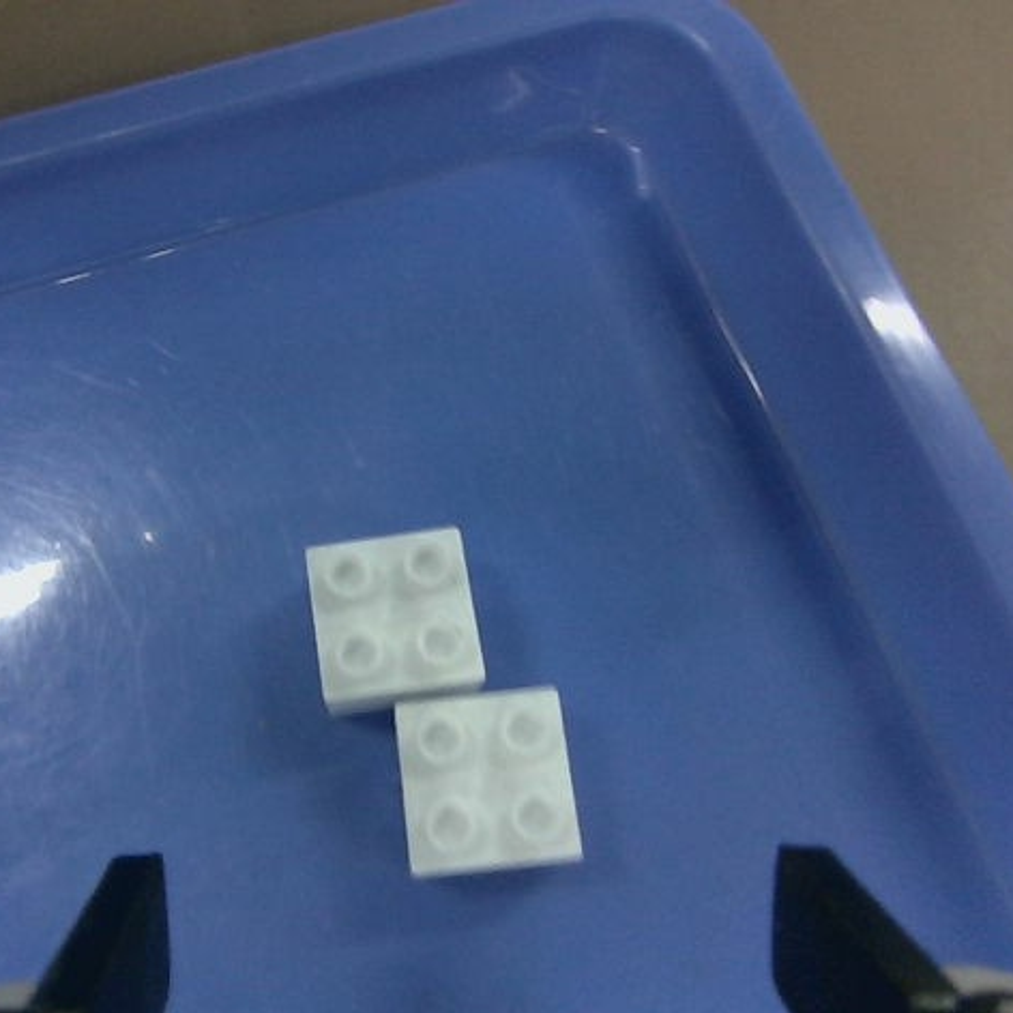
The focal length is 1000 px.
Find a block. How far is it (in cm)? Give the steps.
Location: (483, 756)
Edges: (478, 695), (497, 868)
Size in the image = √((497 - 478)² + (868 - 695)²) = 174 px
Physical size ≈ 3.2 cm
Distance from the camera = focal length × physical size / size in the image = 1000 × 3.2 / 174 = 18.4 cm
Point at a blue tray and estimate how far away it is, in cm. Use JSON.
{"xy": [522, 273], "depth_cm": 24.8}
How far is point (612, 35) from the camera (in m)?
0.241
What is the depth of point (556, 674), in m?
0.215
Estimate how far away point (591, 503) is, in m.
0.228
